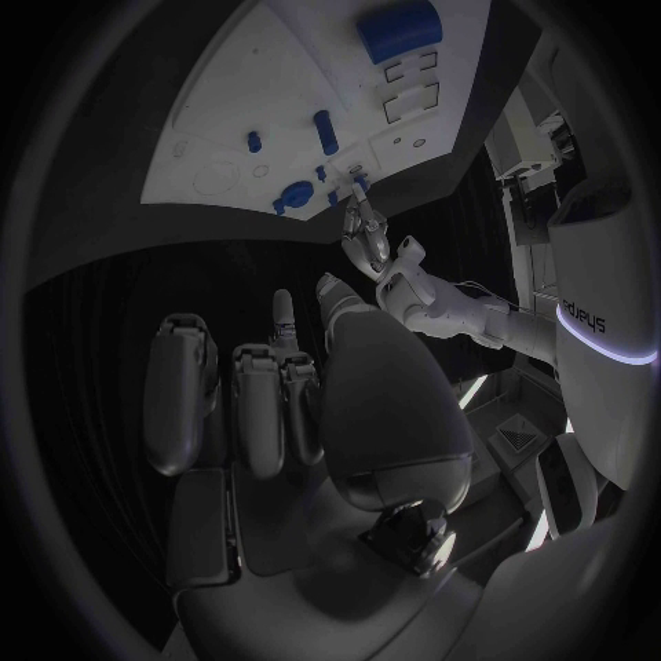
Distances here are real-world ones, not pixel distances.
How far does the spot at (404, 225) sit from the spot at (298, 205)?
1071 millimetres.

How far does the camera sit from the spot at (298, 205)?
332 millimetres.

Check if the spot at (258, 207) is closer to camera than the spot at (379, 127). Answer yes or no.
No.

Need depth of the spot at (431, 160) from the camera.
306 millimetres.

